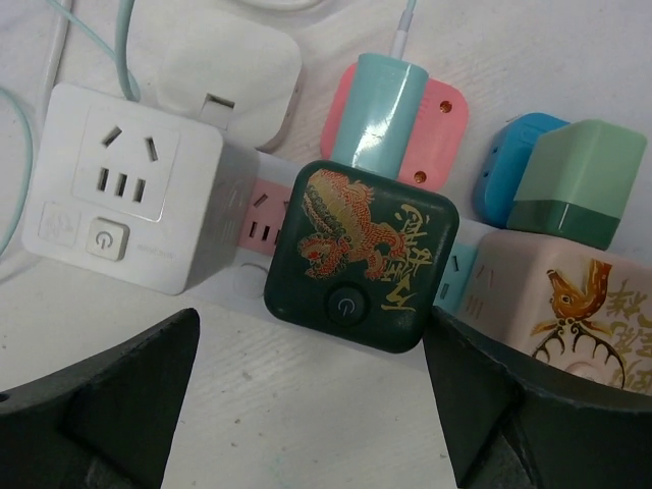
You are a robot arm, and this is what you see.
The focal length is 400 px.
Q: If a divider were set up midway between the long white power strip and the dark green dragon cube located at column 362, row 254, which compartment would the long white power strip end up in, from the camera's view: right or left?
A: left
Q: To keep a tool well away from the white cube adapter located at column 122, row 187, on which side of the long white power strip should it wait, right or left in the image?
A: right
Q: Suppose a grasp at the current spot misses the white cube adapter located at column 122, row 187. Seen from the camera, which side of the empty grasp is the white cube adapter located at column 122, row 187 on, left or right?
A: left
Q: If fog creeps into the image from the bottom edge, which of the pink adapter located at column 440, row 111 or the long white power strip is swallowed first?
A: the long white power strip
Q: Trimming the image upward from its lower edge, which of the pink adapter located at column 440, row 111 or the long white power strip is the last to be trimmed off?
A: the pink adapter
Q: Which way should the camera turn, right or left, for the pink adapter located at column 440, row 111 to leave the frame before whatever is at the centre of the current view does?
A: left
